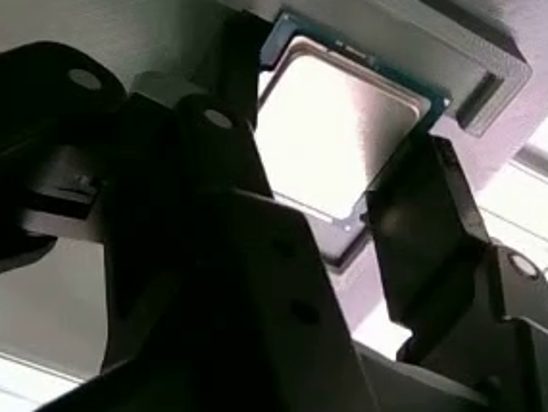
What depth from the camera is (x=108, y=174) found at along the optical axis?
111 mm

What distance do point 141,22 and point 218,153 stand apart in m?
0.049

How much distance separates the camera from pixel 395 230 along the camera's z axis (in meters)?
0.149

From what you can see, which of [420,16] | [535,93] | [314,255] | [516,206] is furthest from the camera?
[516,206]

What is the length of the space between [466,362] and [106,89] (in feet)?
0.208

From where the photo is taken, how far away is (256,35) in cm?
13.8

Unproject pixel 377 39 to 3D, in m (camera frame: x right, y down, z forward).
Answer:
(0.019, -0.031, 0.139)

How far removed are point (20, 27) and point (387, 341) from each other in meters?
0.129

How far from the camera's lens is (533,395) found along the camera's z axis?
0.091 metres

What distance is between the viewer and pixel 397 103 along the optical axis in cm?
14.3

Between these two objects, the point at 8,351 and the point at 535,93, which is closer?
the point at 535,93

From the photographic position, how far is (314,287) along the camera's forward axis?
0.291 ft

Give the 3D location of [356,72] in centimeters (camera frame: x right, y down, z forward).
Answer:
(1.5, -2.4, 13.9)

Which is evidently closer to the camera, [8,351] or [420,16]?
[420,16]

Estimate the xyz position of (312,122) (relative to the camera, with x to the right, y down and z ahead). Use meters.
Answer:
(0.007, -0.016, 0.144)

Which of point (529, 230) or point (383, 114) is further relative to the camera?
point (529, 230)

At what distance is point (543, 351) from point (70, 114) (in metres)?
0.070

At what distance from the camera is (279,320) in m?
0.081

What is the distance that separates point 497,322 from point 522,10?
6.7 cm

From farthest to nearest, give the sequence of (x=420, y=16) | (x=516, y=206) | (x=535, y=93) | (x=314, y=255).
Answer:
(x=516, y=206) > (x=535, y=93) > (x=420, y=16) > (x=314, y=255)

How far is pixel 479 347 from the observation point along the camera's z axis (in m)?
0.105

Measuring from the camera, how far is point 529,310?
0.113 metres

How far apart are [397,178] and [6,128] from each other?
0.271ft
